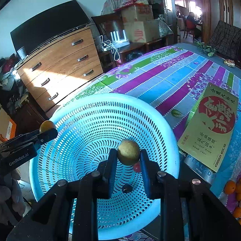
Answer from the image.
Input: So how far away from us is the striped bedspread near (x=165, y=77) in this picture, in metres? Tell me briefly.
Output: The striped bedspread near (x=165, y=77) appears at a camera distance of 0.504 m.
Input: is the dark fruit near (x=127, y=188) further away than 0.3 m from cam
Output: no
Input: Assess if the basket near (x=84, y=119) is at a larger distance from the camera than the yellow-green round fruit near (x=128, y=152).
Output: yes
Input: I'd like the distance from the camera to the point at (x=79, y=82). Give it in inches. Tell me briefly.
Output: The z-distance from the camera to the point at (x=79, y=82) is 43.0 in.
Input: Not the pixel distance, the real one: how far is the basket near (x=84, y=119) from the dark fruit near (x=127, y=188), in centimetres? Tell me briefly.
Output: Straight-line distance, the basket near (x=84, y=119) to the dark fruit near (x=127, y=188): 23.3 cm.
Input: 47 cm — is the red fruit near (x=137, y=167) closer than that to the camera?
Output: yes
